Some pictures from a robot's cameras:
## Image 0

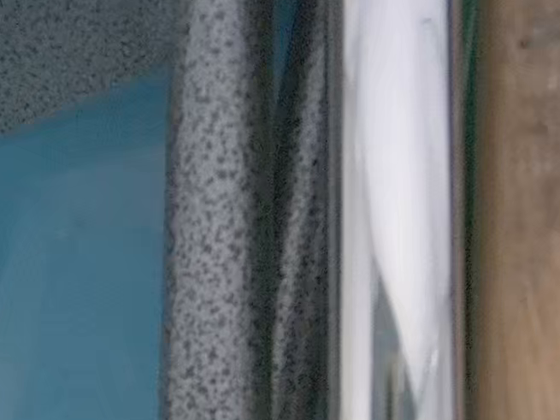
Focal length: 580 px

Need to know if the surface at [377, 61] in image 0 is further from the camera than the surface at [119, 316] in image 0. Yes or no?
No
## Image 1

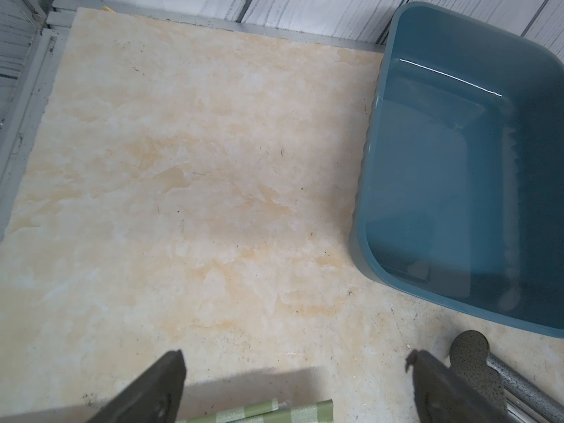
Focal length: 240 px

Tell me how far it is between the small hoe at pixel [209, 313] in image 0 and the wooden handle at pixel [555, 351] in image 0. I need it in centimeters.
5.5 centimetres
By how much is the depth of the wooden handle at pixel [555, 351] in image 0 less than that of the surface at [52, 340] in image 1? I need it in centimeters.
12.1 centimetres
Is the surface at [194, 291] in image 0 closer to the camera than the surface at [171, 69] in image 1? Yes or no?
Yes
